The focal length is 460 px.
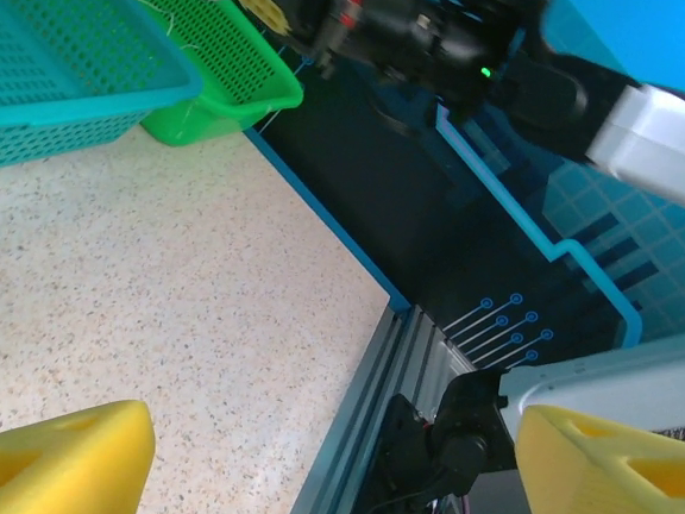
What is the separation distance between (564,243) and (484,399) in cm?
33.7

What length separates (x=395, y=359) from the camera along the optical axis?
60.6 centimetres

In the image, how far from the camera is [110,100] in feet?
1.08

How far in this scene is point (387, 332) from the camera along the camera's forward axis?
0.64 m

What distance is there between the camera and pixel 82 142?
0.40 meters

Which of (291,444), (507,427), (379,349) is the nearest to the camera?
(507,427)

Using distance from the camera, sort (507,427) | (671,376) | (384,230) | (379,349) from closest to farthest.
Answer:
(671,376)
(507,427)
(379,349)
(384,230)

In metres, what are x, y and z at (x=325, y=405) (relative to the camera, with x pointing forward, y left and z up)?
(0.463, 0.017, -0.148)

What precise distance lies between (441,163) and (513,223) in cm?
13.0

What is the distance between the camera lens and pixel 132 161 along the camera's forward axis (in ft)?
1.53

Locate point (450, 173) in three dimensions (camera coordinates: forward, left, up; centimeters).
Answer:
(65.7, -15.1, 11.8)

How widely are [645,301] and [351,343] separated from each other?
0.42 m

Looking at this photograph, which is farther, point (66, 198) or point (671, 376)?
point (66, 198)

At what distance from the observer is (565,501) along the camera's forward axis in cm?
7.7

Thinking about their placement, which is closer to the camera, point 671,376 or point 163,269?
point 671,376

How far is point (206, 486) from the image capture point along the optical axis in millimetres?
328

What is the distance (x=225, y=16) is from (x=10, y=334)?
1.746 ft

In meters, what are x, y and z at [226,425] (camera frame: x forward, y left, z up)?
(0.369, 0.094, -0.136)

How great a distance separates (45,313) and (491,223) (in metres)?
0.55

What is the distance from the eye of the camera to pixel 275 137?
0.72 m

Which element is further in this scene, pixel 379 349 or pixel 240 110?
pixel 379 349

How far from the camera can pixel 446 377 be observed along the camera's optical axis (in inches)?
26.46

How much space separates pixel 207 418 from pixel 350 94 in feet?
1.57
